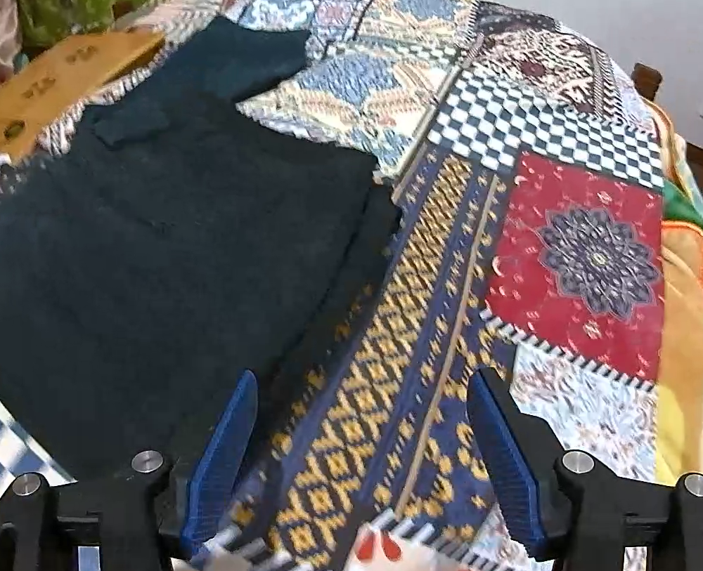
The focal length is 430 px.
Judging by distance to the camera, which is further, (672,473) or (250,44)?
(250,44)

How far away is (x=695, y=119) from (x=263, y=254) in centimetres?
188.4

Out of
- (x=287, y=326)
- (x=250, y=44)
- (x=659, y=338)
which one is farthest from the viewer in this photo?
(x=250, y=44)

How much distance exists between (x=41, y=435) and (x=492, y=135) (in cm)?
43.0

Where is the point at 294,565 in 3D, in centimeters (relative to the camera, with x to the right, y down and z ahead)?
(-2.2, 10.6, 14.0)

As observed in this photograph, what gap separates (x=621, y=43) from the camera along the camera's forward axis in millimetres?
1166

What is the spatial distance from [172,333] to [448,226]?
0.218 metres

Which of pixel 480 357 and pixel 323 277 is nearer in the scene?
pixel 323 277

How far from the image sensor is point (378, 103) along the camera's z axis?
1.289ft

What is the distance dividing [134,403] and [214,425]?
0.301 feet

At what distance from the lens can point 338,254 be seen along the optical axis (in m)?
0.234

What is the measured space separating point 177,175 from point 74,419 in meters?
0.156

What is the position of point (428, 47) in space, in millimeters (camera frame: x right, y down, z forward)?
(107, -333, 539)

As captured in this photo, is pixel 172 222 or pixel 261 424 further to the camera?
pixel 172 222

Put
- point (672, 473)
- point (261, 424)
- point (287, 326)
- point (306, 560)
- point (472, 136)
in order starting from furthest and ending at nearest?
point (472, 136), point (672, 473), point (287, 326), point (261, 424), point (306, 560)

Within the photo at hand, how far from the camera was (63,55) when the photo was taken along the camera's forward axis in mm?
699

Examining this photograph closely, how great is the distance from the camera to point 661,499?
0.061 m

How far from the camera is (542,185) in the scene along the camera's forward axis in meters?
0.374

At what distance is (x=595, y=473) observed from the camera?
0.220 feet

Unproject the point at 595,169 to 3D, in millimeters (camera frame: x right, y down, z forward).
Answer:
(246, -115, 378)

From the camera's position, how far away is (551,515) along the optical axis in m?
0.063

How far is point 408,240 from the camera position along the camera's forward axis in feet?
0.951

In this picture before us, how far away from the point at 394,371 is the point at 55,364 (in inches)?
6.39
